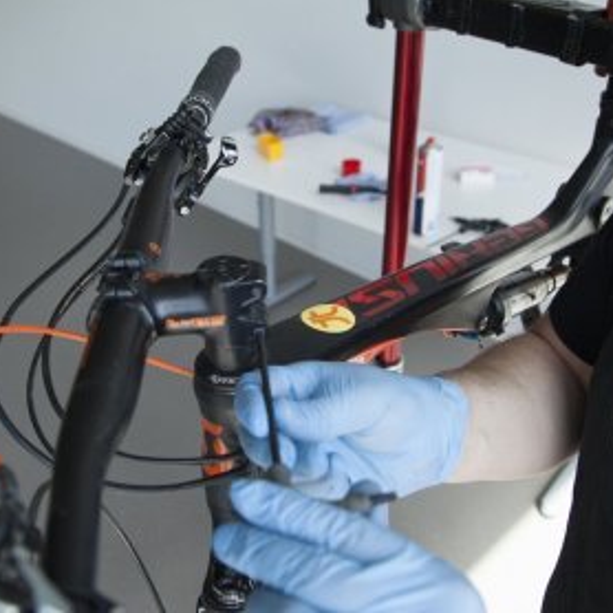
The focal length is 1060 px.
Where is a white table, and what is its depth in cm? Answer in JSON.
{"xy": [369, 214], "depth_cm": 203.2}
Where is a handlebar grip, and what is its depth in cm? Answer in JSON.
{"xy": [212, 82], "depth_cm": 103.0}
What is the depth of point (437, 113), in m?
2.471
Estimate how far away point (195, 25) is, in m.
2.974
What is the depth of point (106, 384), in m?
0.722
